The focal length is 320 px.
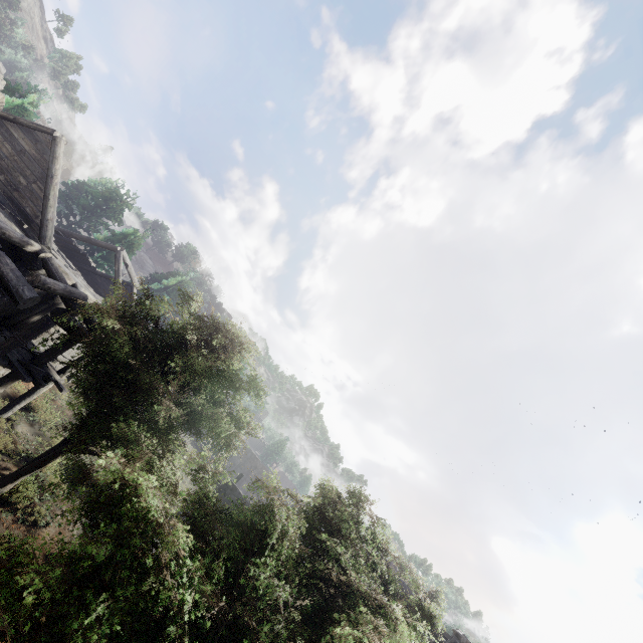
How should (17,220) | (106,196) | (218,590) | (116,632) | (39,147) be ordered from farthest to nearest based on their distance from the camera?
(106,196)
(39,147)
(17,220)
(218,590)
(116,632)

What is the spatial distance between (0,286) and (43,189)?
566 cm

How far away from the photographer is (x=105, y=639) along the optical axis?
3303 mm

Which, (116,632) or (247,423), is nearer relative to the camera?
(116,632)

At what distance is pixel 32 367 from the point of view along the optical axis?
11.6 m

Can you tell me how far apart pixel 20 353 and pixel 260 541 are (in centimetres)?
1243

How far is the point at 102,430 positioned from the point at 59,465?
7960mm

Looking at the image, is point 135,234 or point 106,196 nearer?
point 135,234

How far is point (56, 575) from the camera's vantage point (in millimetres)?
3361

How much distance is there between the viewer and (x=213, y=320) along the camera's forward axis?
463 inches

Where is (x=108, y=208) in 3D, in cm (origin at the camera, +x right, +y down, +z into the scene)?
(-2436, -1290, 3669)

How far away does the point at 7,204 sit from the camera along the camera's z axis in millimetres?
12047

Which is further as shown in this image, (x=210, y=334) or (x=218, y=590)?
(x=210, y=334)

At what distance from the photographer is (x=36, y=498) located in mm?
11547

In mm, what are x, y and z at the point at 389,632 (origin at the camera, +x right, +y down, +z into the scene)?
(1118, 5127, 5301)

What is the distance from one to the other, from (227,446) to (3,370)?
12521mm

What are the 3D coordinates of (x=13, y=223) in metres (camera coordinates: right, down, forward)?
(-11.07, -3.52, 11.55)

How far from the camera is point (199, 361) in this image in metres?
11.3

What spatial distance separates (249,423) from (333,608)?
23.5 feet

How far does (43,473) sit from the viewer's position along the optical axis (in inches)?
501

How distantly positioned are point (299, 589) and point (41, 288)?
36.7ft

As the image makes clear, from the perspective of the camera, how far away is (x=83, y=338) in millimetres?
10781

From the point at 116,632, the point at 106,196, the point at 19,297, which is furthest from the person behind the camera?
the point at 106,196
